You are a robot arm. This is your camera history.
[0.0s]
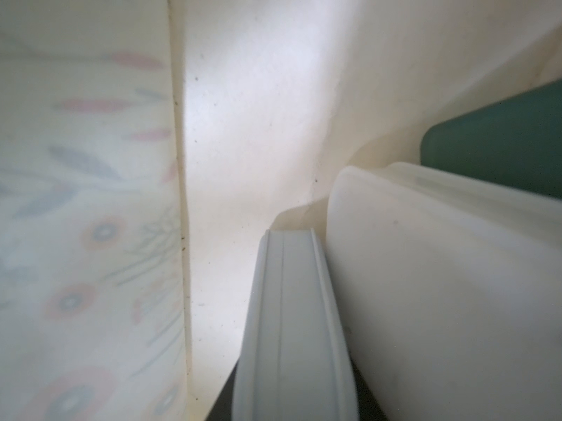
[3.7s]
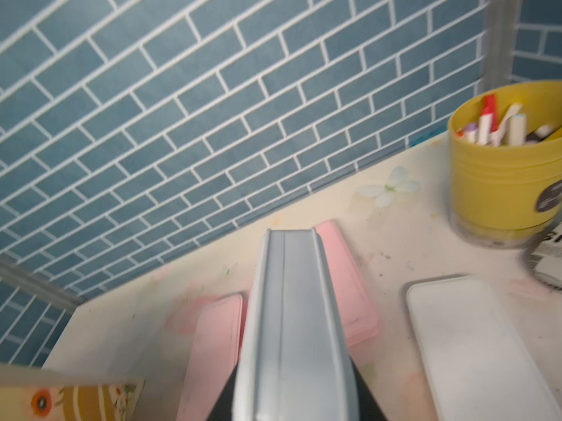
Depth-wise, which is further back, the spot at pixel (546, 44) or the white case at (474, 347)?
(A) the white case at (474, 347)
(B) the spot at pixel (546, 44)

B

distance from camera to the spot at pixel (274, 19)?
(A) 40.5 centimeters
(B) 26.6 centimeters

A

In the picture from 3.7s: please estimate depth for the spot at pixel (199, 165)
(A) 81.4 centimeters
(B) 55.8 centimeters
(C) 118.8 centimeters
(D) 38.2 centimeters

B

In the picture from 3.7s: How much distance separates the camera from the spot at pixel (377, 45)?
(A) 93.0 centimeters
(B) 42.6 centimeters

B

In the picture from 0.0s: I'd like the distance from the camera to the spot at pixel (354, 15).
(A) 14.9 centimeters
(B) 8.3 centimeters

B

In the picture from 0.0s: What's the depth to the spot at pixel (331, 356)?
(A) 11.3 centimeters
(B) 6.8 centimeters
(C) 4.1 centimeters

B

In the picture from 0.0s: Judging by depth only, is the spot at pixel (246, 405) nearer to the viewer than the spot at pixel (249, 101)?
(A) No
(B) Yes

B

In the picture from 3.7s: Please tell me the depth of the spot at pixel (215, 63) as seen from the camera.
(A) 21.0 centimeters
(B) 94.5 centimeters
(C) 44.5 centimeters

C

